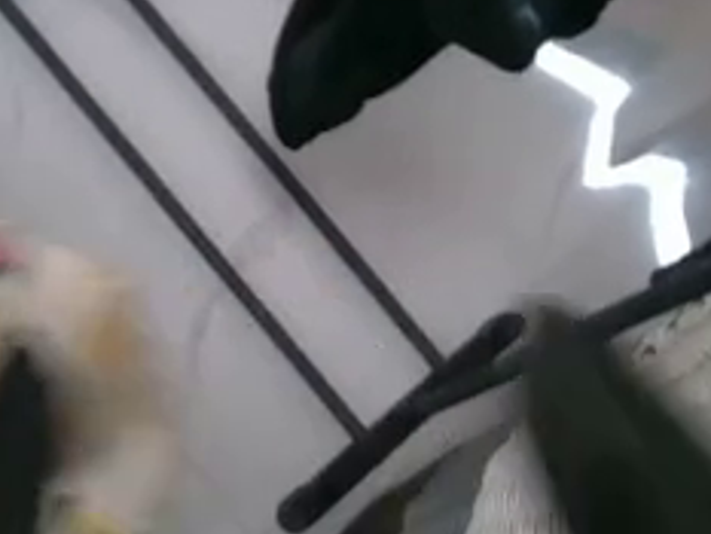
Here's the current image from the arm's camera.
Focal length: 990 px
[request] Given 35 centimetres, is pixel [480, 483] nearer the camera than that? Yes or no?
[reply] no
[request] What distance is pixel [392, 123] from the camera at (centimeters)?
[reply] 129.2 centimetres
[request] How far are pixel [410, 187] and pixel [709, 196] from each other (centimeters)?
[reply] 38.4 centimetres
[request] Is pixel [187, 498] out past 57 centimetres from the camera? Yes or no?
[reply] yes
